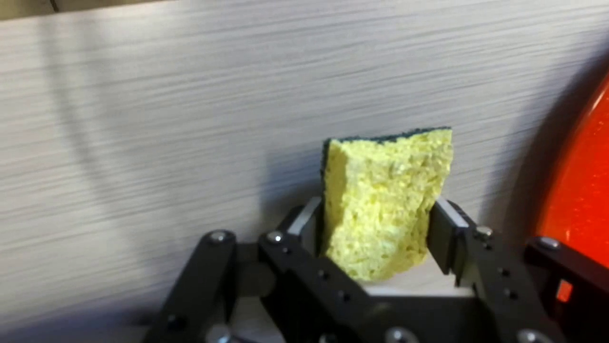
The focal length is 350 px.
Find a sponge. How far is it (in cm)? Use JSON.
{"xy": [383, 172], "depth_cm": 13.2}
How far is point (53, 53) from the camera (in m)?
0.119
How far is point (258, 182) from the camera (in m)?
0.152
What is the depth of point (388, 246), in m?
0.144
